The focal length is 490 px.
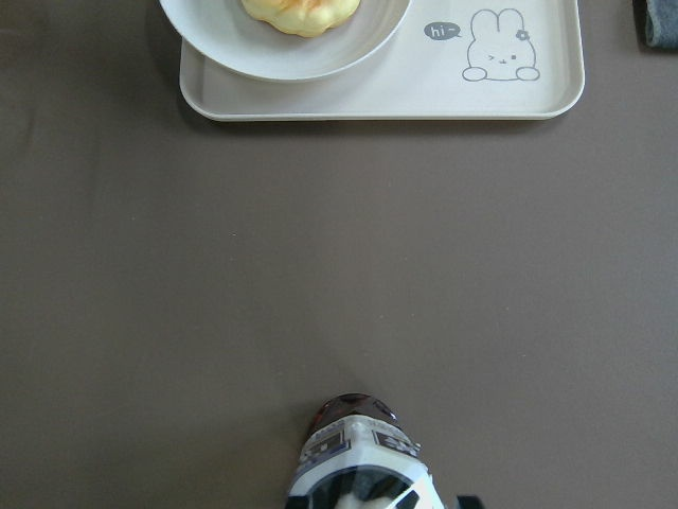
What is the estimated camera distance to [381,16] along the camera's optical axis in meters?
0.384

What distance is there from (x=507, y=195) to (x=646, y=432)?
0.188m

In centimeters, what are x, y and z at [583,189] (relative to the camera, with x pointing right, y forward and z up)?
(18.1, 36.4, 4.7)

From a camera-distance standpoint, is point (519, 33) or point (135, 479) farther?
point (519, 33)

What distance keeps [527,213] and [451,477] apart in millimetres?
194

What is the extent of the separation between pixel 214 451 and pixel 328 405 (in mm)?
86

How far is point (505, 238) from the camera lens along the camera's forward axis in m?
0.359

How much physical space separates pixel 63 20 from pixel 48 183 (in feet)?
0.455

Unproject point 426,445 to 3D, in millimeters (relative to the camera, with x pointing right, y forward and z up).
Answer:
(59, 334, -131)

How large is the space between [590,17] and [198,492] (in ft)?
1.515

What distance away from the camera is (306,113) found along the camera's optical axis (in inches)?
14.77

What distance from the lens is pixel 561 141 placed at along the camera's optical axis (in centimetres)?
37.1

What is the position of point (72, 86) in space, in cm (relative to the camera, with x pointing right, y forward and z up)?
(-21.2, 38.6, 13.2)

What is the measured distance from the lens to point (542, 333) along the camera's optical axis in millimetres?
346

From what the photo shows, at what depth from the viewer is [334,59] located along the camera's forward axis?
37.6 cm

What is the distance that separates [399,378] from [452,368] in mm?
38

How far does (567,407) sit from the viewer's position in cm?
33.7

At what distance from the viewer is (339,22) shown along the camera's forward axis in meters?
0.373

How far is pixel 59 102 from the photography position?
1.260ft

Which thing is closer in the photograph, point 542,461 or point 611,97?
point 542,461

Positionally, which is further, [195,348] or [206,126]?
[206,126]
